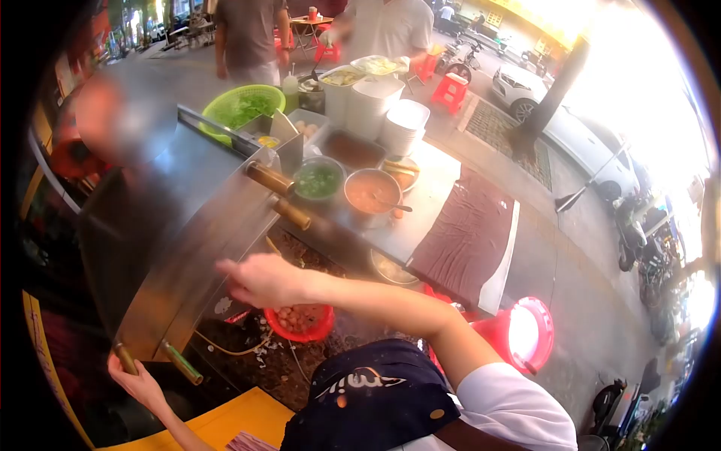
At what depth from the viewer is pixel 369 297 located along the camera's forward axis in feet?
0.95

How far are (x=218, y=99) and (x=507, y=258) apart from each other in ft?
4.51

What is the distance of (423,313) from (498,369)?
0.426 ft

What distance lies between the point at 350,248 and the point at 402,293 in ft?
2.56

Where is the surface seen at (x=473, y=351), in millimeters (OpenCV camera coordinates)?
(133, 151, 239)

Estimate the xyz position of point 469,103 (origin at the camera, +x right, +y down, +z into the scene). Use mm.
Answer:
(1811, -2236, 3350)

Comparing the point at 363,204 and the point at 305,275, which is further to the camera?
the point at 363,204

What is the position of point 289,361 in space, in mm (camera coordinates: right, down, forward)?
(-476, 801, 1193)

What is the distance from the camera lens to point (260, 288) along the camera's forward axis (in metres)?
0.26

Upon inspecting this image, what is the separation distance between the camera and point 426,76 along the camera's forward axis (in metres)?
3.54

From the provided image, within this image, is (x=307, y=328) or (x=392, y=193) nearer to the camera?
(x=392, y=193)

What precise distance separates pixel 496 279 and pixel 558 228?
259.0cm

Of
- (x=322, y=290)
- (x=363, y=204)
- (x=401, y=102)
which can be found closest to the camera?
(x=322, y=290)

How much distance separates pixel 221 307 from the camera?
74.9cm

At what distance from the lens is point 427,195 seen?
2.867ft

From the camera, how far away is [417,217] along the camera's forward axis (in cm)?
81.1

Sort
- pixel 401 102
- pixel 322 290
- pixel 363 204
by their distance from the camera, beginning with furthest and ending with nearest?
pixel 401 102
pixel 363 204
pixel 322 290

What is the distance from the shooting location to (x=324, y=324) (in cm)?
104.9

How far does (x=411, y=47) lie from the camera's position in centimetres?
90.5

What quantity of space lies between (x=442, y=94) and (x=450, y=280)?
3.40m

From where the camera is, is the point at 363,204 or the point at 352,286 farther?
the point at 363,204

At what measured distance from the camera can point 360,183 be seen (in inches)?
28.15

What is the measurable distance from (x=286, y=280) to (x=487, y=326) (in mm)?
1025
